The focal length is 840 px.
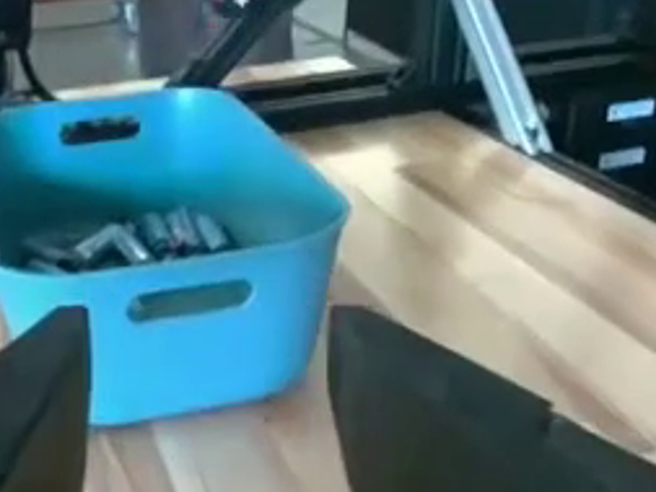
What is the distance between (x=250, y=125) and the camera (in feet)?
1.401

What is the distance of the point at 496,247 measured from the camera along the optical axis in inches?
19.32

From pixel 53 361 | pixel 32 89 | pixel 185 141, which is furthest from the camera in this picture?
pixel 32 89

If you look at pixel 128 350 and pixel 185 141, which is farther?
pixel 185 141

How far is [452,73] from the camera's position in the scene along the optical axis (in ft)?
2.255

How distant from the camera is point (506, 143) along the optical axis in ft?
2.094

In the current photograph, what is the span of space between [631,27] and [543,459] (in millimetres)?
817

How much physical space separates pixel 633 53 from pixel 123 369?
61.1 cm

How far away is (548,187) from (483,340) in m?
0.191

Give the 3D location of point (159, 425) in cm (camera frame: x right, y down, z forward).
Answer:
(-6.9, 7.3, 33.7)

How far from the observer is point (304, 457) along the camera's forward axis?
1.077ft

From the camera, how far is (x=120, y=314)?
0.297m

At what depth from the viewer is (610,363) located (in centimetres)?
39.7

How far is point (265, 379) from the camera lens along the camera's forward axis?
0.344 metres

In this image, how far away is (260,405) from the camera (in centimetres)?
35.4

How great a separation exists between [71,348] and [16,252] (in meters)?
0.373

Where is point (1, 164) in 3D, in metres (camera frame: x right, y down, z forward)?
(-0.181, -0.045, 0.442)

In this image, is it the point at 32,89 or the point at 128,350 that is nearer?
the point at 128,350

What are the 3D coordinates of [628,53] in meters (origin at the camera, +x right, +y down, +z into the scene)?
(0.250, -0.167, 0.778)

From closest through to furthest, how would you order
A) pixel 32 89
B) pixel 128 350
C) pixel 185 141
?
pixel 128 350, pixel 185 141, pixel 32 89

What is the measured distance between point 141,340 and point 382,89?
1.408ft

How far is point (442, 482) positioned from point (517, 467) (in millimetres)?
12

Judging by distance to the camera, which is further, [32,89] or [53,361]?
[32,89]
